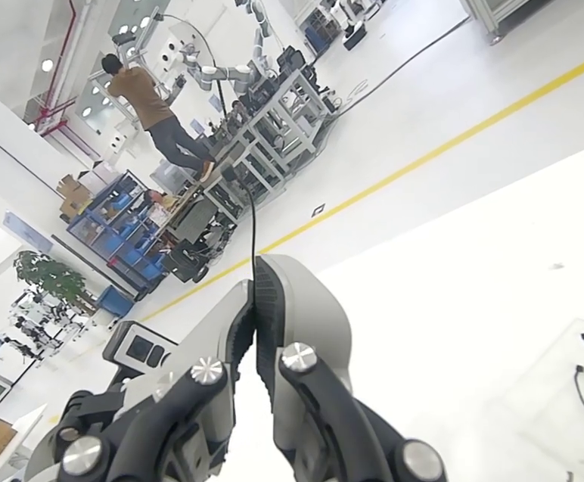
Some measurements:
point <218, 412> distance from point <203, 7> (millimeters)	6767
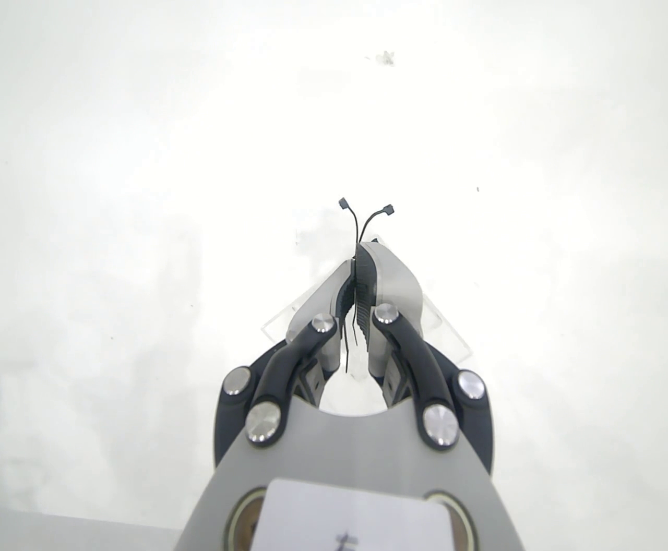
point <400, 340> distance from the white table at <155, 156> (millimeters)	209
